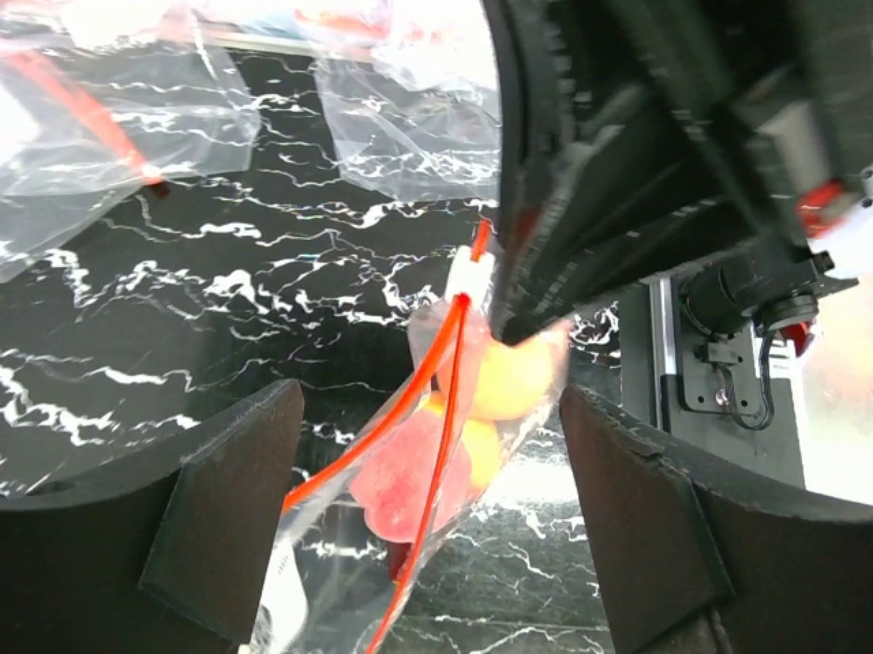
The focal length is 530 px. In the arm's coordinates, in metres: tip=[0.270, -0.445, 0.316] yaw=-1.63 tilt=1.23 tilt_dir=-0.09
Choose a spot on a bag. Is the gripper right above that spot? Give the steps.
Bag: at (411, 483)
Spot straight below the gripper: (410, 464)
Offset right in the image: about 0.001 m
Offset up in the image: about -0.009 m
Image right, in the arm's axes = (cos(yaw), sin(yaw)) = (cos(-1.63), sin(-1.63)) = (-0.059, -0.998)
Image up, in the arm's axes = (-sin(yaw), cos(yaw)) = (0.998, -0.059)
Move = offset right * image right + offset up * image up = 0.001 * (-0.059, -0.998) + (-0.009) * (0.998, -0.059) = (-0.009, 0.000) m
Target = tip + move = (0.270, -0.445) + (-0.009, 0.000) = (0.261, -0.445) m
Length of the move = sqrt((-0.009)^2 + 0.000^2) = 0.009 m
Lined up (within 0.02 m)? 0.009 < 0.02, so yes
